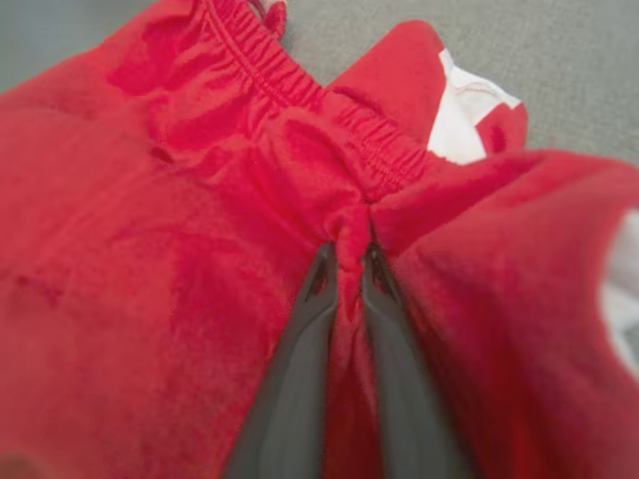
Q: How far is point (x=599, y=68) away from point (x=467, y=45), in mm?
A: 55 millimeters
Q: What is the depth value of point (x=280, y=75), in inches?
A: 5 inches
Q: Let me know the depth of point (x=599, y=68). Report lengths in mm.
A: 115 millimeters
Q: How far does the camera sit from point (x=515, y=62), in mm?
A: 122 millimeters
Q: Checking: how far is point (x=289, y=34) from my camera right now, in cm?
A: 15 centimeters
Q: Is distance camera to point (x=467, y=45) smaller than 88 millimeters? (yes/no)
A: no
